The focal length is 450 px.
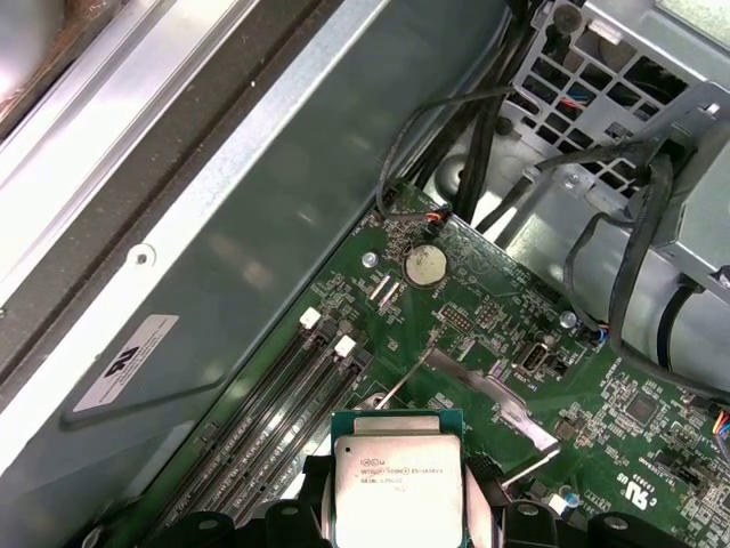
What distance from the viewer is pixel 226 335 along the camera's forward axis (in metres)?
0.170

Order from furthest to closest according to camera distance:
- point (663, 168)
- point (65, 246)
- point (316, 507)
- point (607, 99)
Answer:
1. point (607, 99)
2. point (663, 168)
3. point (316, 507)
4. point (65, 246)

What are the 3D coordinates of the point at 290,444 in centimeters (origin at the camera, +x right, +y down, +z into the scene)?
(-3.5, 7.9, 21.7)

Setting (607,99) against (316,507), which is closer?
(316,507)

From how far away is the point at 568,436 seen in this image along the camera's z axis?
0.212 m

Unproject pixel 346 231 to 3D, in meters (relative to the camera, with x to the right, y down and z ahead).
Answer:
(-0.009, -0.025, 0.225)

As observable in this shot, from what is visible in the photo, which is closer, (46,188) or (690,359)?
(690,359)

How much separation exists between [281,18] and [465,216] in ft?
0.567

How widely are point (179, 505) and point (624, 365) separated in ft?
0.738

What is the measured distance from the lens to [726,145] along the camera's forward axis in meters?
0.143

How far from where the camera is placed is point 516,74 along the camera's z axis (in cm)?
20.8

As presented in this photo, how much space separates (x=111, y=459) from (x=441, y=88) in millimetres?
207

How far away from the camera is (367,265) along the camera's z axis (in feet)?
0.739

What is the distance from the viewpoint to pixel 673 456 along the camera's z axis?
0.687 feet

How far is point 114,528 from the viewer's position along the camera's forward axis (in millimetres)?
214

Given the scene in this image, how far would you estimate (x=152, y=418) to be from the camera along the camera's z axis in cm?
16.3

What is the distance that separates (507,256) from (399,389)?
0.276 feet

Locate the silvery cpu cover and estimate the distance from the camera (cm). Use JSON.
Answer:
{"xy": [491, 394], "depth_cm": 21.6}
